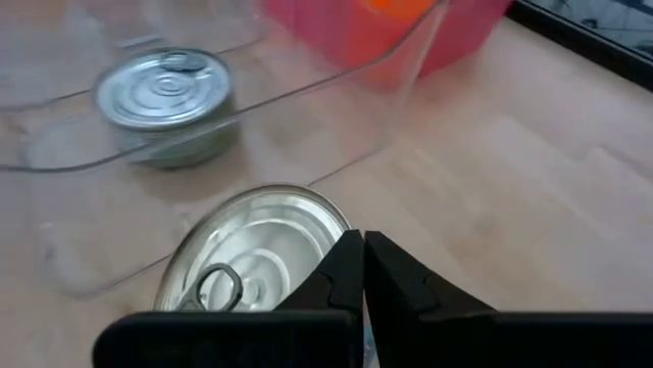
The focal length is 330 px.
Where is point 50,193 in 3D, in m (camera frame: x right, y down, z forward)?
(-0.172, 0.005, 0.204)

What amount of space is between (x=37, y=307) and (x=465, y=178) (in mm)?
261

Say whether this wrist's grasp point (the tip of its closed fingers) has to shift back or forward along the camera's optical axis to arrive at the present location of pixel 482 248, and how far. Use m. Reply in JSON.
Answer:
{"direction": "forward", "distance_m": 0.092}

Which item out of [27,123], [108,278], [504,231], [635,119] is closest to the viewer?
[108,278]

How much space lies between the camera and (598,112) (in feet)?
0.960

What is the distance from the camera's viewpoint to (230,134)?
23.7cm

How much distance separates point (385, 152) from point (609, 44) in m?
0.292

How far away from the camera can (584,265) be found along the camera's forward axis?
0.651 feet

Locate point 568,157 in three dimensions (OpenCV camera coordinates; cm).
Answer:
(18.7, -2.2, 25.5)

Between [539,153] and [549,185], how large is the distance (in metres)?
0.032

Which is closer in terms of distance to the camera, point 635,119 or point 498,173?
point 498,173

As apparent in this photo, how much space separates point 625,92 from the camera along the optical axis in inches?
12.47

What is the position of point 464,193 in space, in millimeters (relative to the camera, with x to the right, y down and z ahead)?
(93, 5, 226)

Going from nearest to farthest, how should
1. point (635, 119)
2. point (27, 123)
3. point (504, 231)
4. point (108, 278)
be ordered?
point (108, 278), point (504, 231), point (27, 123), point (635, 119)

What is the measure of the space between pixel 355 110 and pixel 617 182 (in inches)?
7.94

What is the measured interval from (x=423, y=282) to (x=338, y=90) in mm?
240

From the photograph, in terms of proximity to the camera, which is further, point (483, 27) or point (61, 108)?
point (483, 27)

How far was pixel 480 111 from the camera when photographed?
282 mm

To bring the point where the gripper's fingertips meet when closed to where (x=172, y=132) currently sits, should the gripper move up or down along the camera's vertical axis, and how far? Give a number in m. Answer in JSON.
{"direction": "up", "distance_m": 0.052}

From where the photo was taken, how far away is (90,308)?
6.50 inches

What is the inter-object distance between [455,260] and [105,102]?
0.776 ft

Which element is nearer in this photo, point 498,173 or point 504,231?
point 504,231

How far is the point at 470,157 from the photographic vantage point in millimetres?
248

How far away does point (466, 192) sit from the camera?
227 mm

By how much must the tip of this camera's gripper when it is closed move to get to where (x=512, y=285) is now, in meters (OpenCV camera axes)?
(0.095, 0.038, 0.079)

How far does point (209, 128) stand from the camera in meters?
0.214

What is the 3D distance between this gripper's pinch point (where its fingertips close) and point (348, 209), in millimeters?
103
